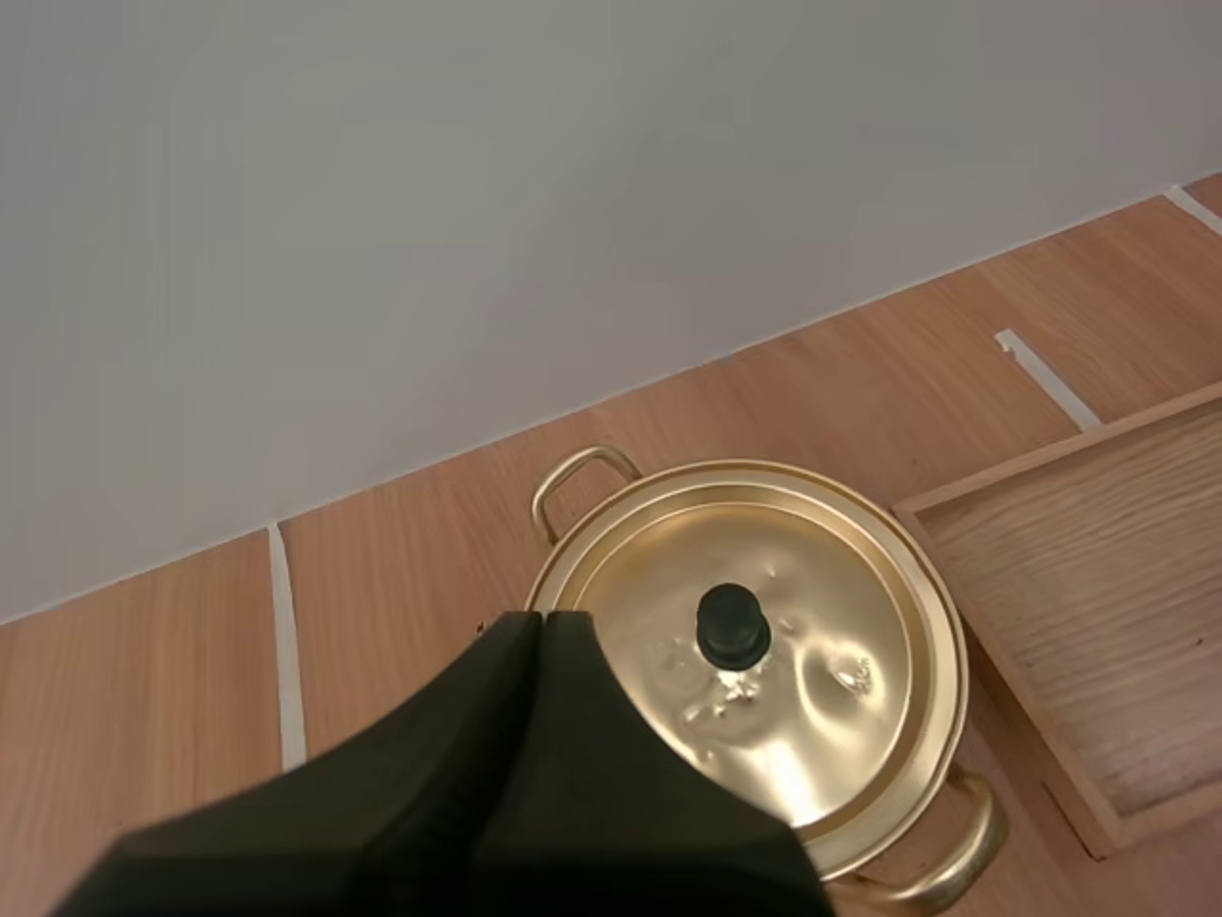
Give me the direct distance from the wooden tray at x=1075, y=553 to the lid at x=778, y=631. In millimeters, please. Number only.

170

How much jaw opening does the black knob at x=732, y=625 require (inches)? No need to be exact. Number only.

1

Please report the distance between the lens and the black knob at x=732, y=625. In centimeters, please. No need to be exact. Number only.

26

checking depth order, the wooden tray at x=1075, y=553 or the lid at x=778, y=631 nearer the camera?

lid

